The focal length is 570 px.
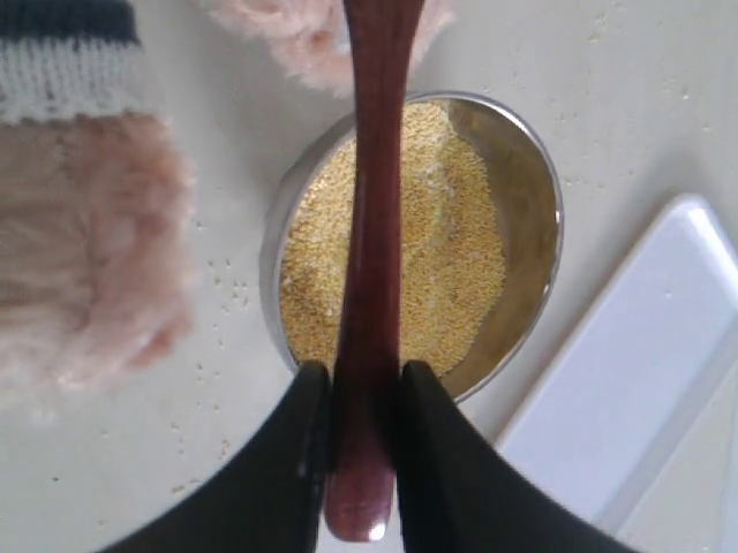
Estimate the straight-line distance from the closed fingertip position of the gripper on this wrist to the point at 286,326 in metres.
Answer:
0.108

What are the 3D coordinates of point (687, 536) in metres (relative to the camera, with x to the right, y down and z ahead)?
(0.312, 0.277, 0.556)

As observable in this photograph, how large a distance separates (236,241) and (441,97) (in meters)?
0.107

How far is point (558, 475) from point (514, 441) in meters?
0.066

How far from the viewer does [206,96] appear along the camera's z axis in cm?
22.8

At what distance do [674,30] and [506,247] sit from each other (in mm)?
188

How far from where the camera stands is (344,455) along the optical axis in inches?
4.16

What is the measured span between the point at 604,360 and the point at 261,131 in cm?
29.5

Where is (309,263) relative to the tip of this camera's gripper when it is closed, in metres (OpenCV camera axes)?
(-0.021, -0.028, 0.098)

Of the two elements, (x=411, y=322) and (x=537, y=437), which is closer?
(x=411, y=322)

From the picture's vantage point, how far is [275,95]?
24.1cm

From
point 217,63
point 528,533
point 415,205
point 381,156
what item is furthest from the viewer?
point 415,205

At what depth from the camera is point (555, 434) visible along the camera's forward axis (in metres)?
0.401

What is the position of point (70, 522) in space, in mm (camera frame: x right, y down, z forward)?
(-130, 119, 251)

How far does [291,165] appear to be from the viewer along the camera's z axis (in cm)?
25.3

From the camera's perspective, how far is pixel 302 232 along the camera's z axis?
0.210 m

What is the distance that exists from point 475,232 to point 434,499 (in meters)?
0.208

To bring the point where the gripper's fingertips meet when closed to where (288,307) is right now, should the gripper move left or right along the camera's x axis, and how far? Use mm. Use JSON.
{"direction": "left", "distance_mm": 30}

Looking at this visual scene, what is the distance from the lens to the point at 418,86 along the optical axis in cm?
27.2

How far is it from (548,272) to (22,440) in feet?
0.763

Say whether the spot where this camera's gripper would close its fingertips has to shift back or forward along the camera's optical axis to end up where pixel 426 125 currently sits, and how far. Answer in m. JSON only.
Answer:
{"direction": "forward", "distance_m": 0.110}

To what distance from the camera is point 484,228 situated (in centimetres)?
27.2

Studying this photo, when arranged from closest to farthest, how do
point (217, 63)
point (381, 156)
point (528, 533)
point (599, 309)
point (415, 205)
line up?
point (528, 533), point (381, 156), point (217, 63), point (415, 205), point (599, 309)

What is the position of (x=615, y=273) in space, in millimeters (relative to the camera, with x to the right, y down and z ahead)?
(163, 14, 376)

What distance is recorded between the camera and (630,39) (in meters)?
0.328

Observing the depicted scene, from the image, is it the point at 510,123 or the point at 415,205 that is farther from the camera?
the point at 415,205

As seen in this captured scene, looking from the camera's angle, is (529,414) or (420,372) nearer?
(420,372)
